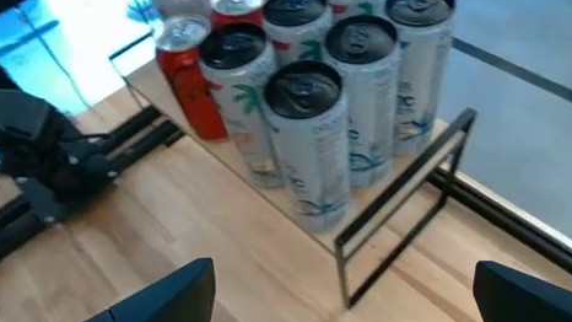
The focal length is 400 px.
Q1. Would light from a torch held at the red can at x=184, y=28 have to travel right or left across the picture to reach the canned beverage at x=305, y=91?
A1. right

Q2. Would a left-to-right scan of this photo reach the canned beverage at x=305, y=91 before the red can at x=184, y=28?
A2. no

